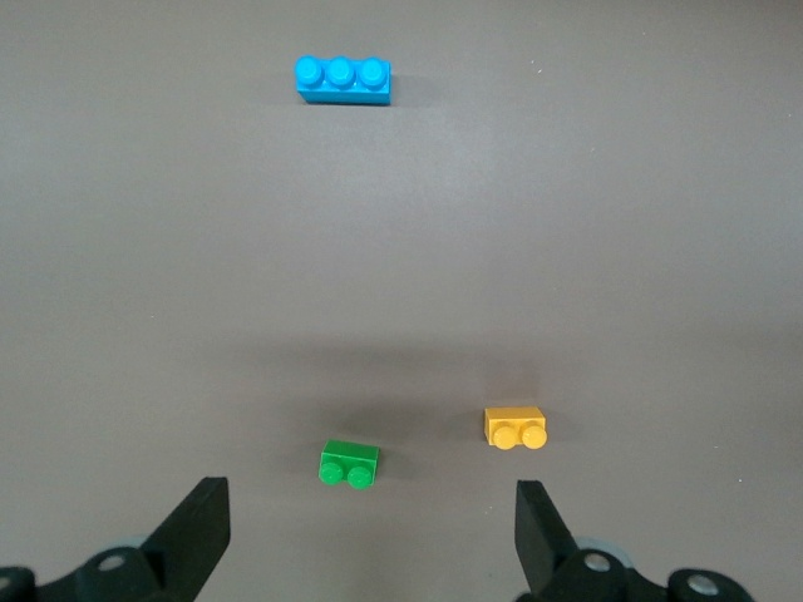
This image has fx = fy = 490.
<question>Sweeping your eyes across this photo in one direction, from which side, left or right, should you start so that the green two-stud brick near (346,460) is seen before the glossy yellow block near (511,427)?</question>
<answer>left</answer>
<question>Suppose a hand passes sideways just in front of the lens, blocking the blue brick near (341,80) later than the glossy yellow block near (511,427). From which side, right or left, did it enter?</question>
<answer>right</answer>
